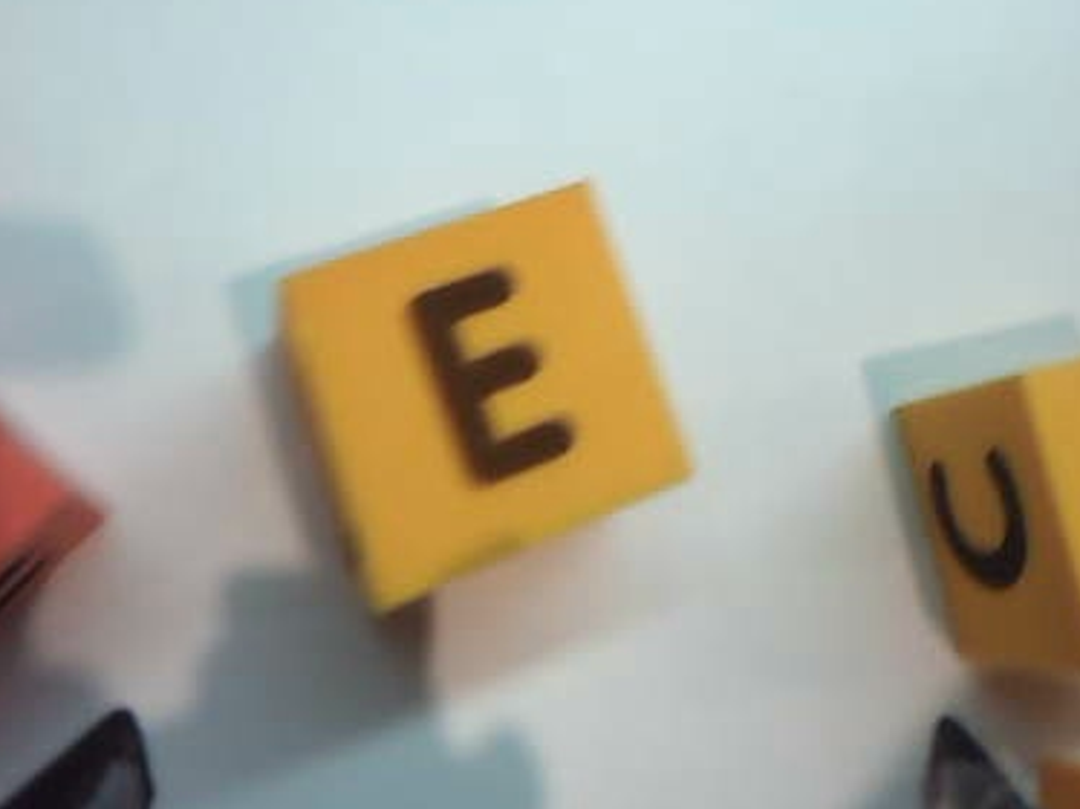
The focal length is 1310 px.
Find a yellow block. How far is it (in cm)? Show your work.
Position in the image: (483, 397)
Endpoints: (320, 449), (641, 335)
Span in the image = √((641 - 320)² + (449 - 335)²) = 341 px
Actual span ≈ 5.1 cm
Depth = focal length · actual span / span in the image = 1310 · 5.1 / 341 = 19.6 cm
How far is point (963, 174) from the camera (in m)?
0.284
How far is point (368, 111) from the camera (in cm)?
25.2
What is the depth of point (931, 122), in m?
0.285
